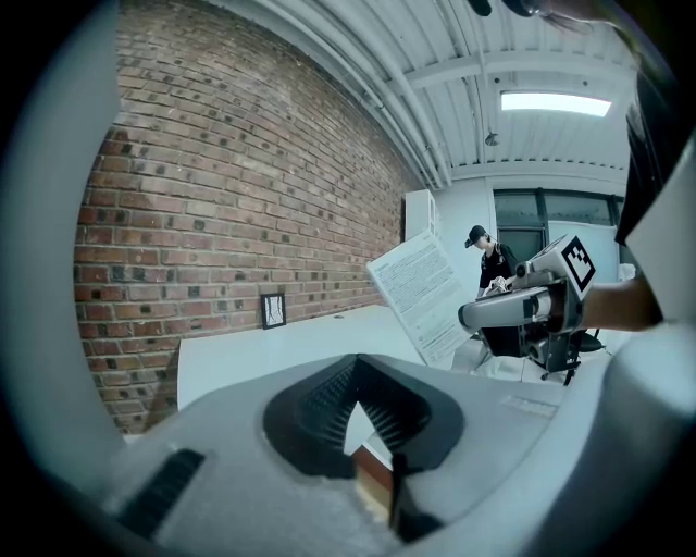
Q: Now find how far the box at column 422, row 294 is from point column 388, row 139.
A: Approximately 2.080 m
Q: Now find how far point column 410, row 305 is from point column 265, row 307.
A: Approximately 0.663 m
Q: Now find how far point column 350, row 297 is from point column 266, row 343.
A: Approximately 0.682 m
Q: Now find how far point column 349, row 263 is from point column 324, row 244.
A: Approximately 0.251 m
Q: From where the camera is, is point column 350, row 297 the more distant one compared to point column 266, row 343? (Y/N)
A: Y
